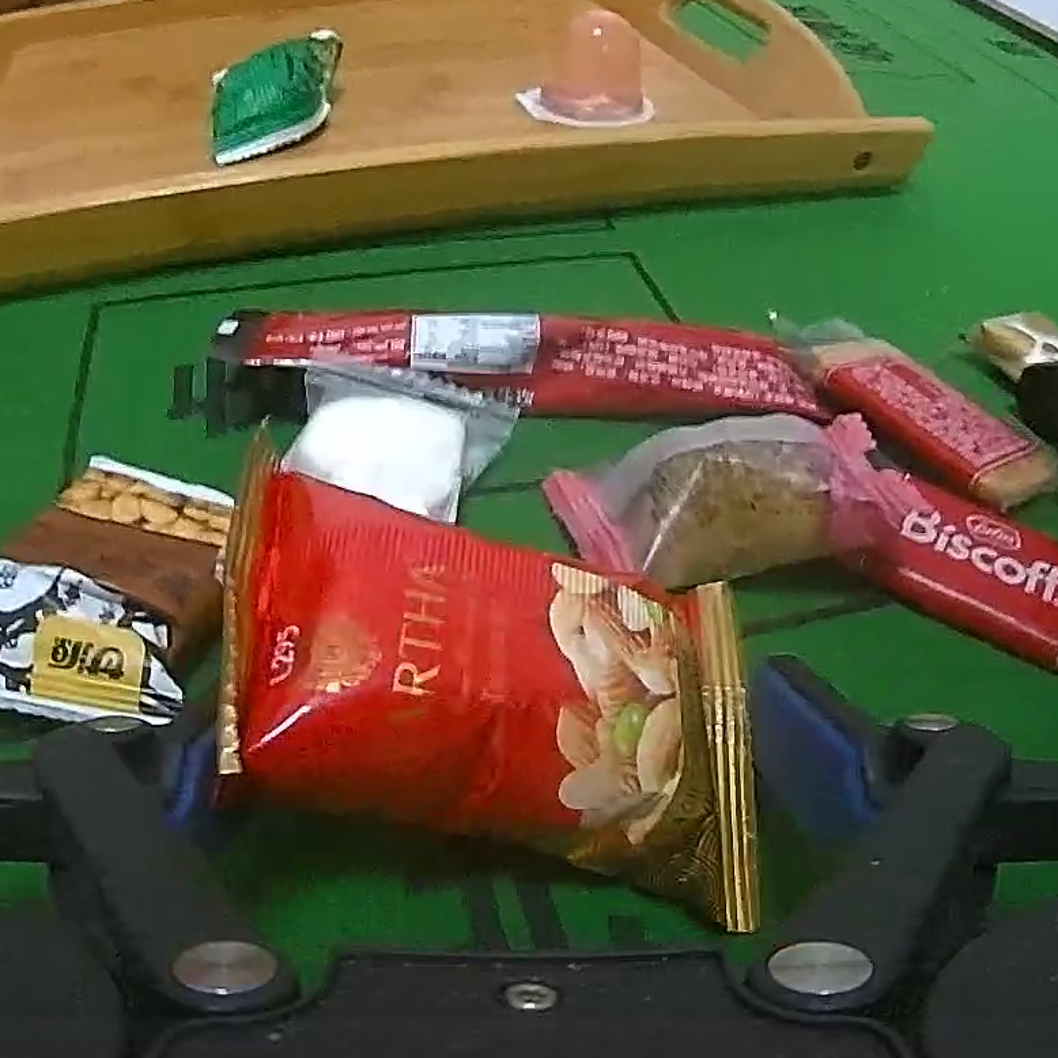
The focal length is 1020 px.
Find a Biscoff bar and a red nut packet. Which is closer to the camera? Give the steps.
Biscoff bar: at (985, 571), depth ~ 19.0 cm
Red nut packet: at (482, 687), depth ~ 12.3 cm
Compare the depths: 12.3 < 19.0
Closer to the camera: red nut packet
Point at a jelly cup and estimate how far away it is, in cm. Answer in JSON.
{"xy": [590, 68], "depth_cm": 35.1}
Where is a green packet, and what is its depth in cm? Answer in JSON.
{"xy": [271, 95], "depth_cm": 32.0}
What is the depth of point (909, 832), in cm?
7.7
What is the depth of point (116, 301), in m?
0.269
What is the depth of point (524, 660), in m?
0.129
